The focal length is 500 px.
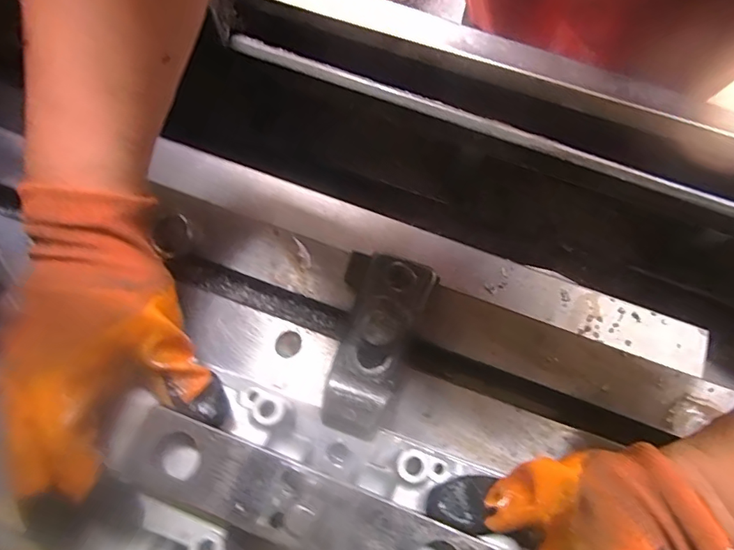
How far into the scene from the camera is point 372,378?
32.8cm

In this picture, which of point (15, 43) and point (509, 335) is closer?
point (509, 335)

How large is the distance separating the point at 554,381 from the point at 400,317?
0.124 metres

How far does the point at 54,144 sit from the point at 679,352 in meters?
0.488

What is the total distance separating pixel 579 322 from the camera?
0.445m

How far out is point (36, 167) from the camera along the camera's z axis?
25.6 cm

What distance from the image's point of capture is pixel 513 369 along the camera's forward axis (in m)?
0.356

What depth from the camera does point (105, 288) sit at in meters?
0.259

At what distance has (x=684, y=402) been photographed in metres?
0.347

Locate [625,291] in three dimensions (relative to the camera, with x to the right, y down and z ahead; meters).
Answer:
(0.366, 0.025, 0.689)

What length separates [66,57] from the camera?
0.823 feet

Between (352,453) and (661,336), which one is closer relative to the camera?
(352,453)

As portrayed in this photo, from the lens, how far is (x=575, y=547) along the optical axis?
21.4 centimetres

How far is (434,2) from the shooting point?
1.404 metres

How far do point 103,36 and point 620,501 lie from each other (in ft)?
1.084

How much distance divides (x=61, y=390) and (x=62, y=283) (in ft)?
0.173

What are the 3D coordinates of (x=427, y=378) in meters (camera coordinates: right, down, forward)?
(0.044, 0.076, 0.355)

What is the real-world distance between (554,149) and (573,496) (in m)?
0.385

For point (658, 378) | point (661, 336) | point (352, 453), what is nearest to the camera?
point (352, 453)

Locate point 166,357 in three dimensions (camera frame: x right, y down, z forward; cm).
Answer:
(-11.0, 4.6, 27.5)

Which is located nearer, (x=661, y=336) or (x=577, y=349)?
(x=577, y=349)

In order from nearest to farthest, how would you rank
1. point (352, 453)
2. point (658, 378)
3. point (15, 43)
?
point (352, 453)
point (658, 378)
point (15, 43)
